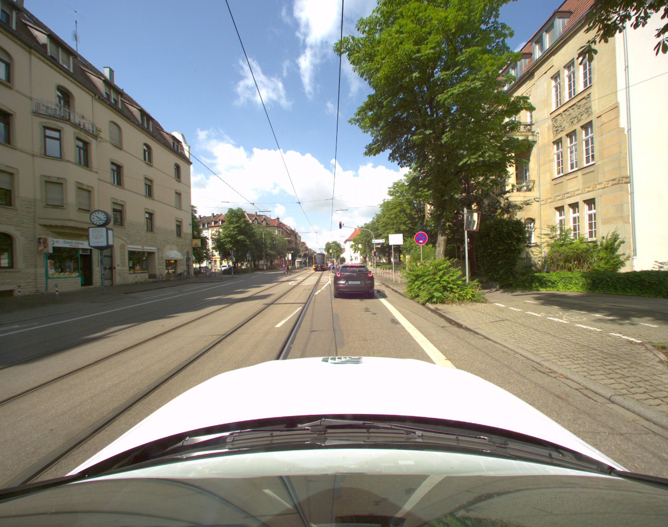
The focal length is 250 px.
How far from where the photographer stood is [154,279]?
25791mm

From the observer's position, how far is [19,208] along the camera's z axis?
1461 centimetres

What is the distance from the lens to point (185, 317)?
752 cm

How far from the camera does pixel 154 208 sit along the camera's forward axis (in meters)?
26.2

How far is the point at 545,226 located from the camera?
52.8 feet

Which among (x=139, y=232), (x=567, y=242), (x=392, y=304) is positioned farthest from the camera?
(x=139, y=232)

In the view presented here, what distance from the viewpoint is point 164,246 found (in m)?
27.6

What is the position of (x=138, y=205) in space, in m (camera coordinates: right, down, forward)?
(-19.24, -5.37, 24.05)

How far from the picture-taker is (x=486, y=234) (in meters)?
11.5

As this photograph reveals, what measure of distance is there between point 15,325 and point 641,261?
2519 centimetres

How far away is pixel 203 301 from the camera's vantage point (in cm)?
1122

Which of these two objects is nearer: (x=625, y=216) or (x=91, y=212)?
(x=625, y=216)

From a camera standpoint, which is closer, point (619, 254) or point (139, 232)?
point (619, 254)

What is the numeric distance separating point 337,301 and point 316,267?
37222mm

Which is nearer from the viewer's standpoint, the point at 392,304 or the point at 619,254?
the point at 392,304

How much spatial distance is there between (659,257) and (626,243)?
5.82 ft

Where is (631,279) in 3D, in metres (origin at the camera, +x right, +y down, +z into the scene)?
(11.31, 0.65, 9.67)

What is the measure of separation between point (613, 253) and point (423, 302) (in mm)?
10678

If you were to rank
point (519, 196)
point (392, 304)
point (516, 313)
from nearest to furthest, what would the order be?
point (516, 313)
point (392, 304)
point (519, 196)

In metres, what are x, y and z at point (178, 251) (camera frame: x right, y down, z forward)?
(-19.34, -1.25, 30.14)

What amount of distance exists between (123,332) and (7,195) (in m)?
17.3

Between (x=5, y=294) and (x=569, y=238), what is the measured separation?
31481mm

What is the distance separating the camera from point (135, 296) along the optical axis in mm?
16049
